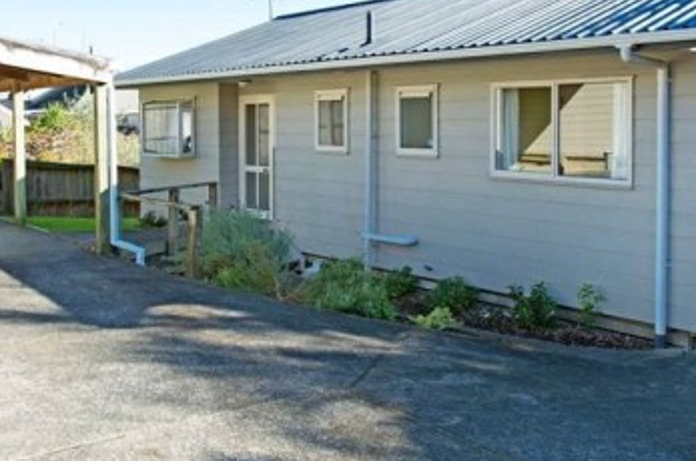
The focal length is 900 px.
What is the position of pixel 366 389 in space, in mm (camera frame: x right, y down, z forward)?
(132, 1150, 6465)

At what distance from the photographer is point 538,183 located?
9285 mm

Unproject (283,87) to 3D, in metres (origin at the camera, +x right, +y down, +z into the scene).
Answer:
(-0.93, -2.09, 13.19)

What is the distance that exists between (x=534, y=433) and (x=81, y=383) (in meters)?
3.20

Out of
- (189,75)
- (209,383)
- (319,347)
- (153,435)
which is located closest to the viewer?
(153,435)

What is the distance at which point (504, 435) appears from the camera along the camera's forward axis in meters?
5.57

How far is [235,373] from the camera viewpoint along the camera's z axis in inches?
267

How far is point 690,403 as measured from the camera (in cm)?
643

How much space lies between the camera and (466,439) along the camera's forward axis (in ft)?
18.0

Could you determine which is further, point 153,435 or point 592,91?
point 592,91

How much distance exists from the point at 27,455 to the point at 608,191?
582 centimetres

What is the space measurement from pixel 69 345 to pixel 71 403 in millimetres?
1671

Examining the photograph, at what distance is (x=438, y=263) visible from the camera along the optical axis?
10482 millimetres

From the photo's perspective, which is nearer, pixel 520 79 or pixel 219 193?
pixel 520 79

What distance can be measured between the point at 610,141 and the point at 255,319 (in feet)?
12.5

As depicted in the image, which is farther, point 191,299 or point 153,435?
point 191,299

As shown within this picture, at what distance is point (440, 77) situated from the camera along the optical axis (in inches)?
410

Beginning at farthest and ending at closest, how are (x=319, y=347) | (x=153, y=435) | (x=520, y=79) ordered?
(x=520, y=79) > (x=319, y=347) > (x=153, y=435)

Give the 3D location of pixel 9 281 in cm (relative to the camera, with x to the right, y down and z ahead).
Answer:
(-392, 59, 1042)

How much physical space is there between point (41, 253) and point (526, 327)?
7.12 m

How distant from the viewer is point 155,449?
5.15 meters

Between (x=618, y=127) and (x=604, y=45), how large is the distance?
984mm

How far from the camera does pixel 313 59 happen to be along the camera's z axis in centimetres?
1175
